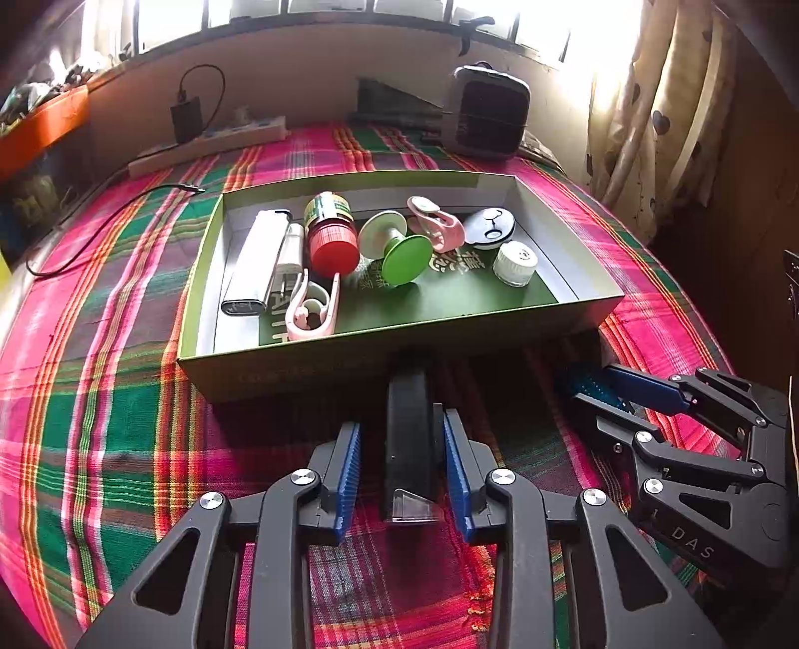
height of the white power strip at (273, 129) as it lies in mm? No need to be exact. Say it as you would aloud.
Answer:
twenty-three millimetres
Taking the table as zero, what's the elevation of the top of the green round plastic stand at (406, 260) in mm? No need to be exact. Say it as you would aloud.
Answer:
thirty-four millimetres
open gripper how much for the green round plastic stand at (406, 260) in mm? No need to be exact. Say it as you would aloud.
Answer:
thirty-three millimetres
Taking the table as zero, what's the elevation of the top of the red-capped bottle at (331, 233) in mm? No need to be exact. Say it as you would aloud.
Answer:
thirty-four millimetres
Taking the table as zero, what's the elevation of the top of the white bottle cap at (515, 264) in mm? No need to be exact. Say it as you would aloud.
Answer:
twenty-two millimetres
